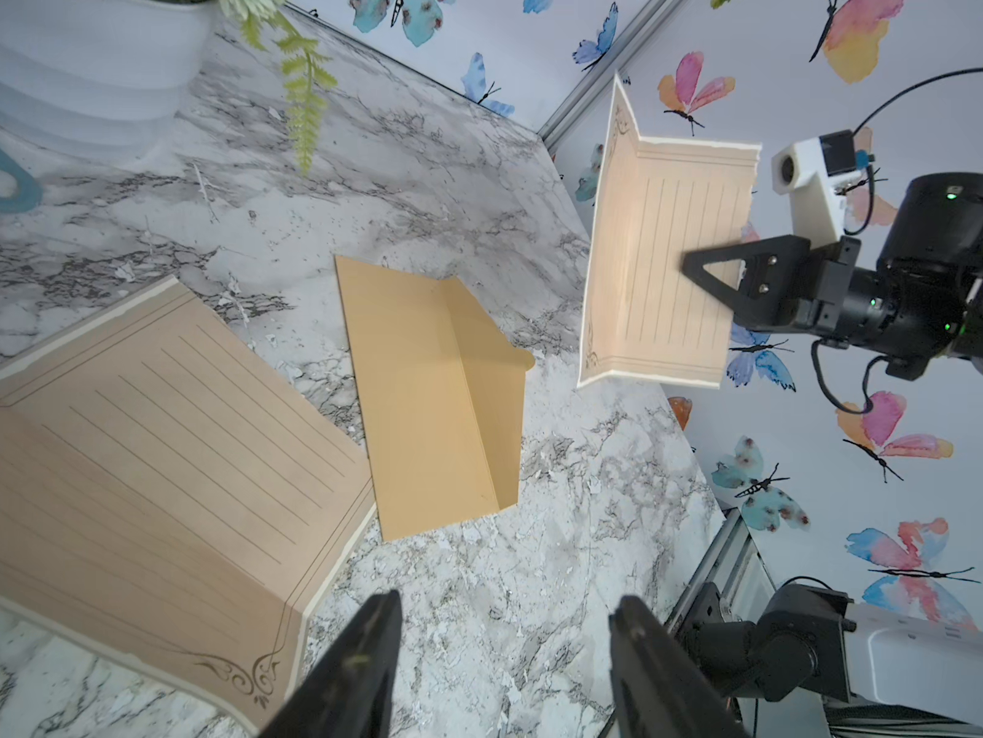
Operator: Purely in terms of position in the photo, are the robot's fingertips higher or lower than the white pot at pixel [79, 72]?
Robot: lower
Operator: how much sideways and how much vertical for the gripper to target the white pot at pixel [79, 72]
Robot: 20.5 centimeters left and 12.0 centimeters up
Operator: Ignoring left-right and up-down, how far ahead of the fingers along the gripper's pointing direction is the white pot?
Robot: 18.0 centimeters
